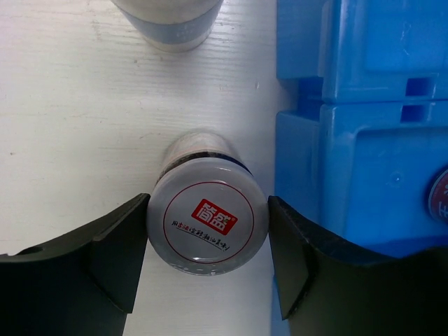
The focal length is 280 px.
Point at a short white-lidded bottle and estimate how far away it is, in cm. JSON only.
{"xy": [207, 218], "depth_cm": 13.2}
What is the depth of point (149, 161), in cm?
21.8
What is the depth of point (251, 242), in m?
0.137
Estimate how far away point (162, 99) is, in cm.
20.5
